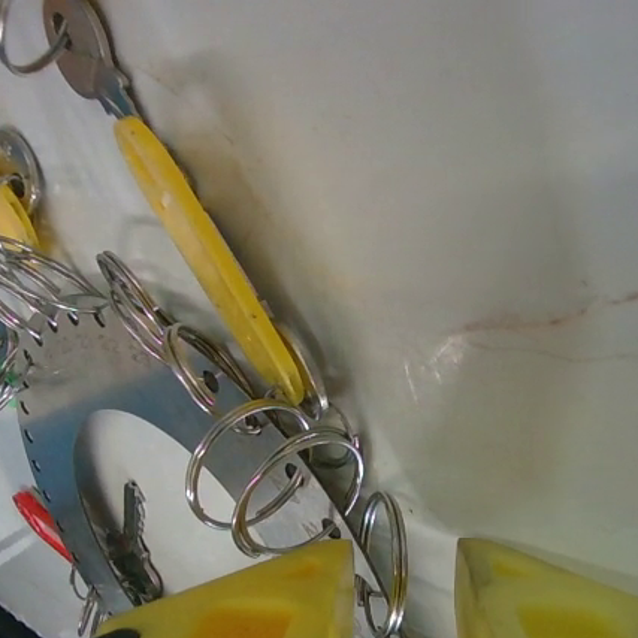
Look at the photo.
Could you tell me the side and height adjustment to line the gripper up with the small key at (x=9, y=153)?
It needs 0.083 m left and 0.056 m up.
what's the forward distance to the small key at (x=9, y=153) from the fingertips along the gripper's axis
I'd say 0.059 m.
